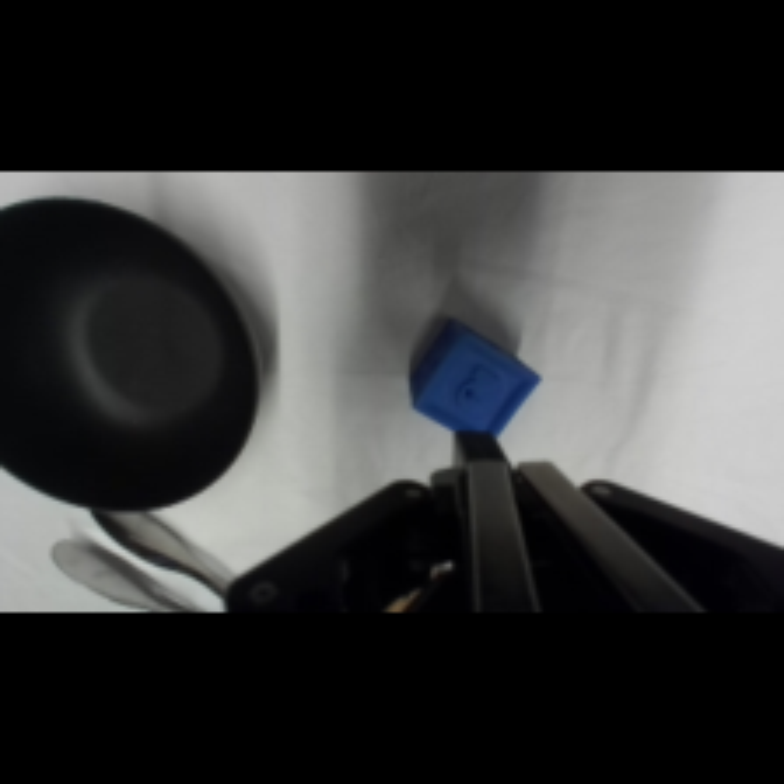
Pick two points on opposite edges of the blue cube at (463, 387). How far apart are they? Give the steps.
Physical size ~ 5.6 cm
Opposite edges: (441, 422), (493, 343)
Size in pixels = sqrt((493 - 441)**2 + (422 - 343)**2) = 95 px
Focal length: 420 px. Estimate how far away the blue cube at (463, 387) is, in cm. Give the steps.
Depth = focal length * physical size / size in pixels = 420 * 5.6 / 95 = 24.8 cm
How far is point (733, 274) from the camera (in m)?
0.279
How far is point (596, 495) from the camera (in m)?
0.107
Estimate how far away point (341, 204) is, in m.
0.262
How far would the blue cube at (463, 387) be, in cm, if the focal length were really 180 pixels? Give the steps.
Depth = focal length * physical size / size in pixels = 180 * 5.6 / 95 = 10.6 cm
